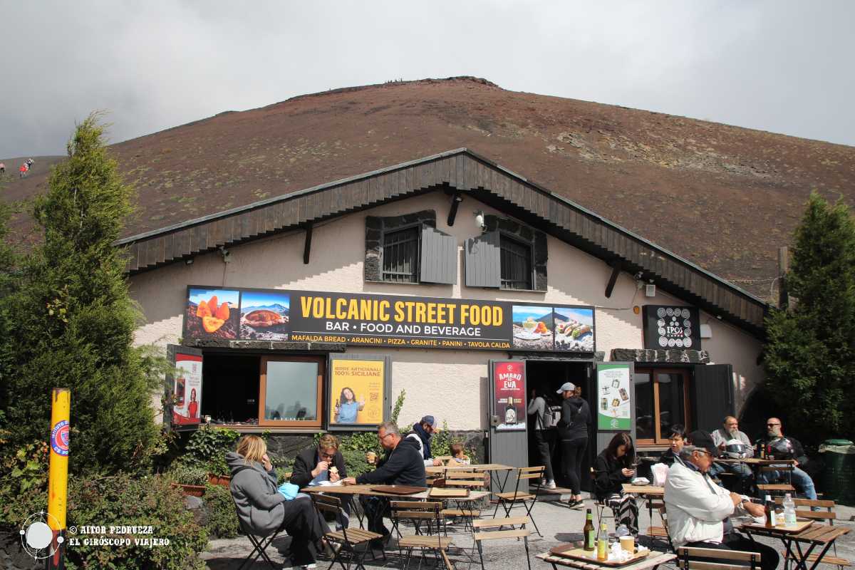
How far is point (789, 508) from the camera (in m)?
6.379
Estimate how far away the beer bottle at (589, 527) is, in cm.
538.7
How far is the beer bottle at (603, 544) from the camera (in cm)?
517.2
